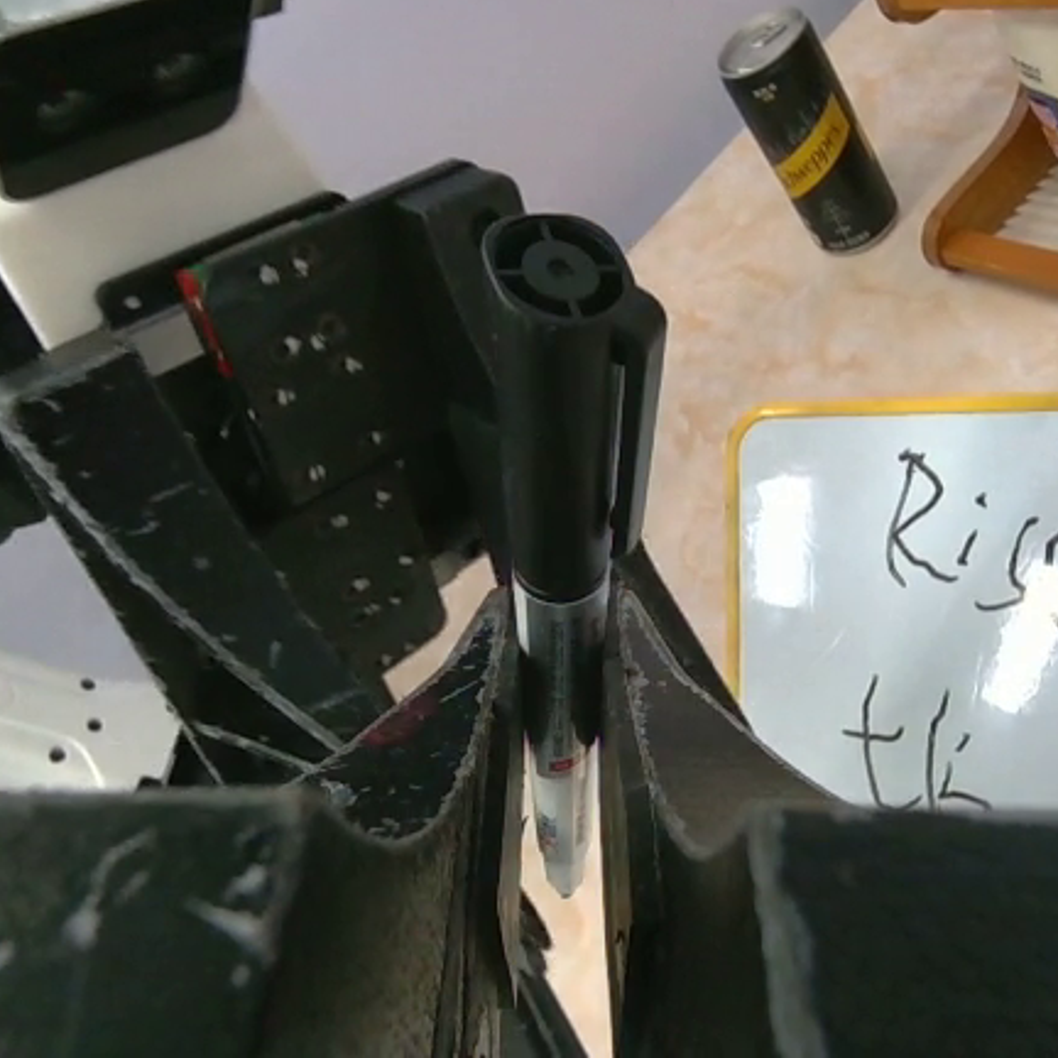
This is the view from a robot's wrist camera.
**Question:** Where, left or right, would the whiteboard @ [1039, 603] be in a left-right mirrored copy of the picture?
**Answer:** left

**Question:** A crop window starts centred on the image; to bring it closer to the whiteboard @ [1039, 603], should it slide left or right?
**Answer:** right

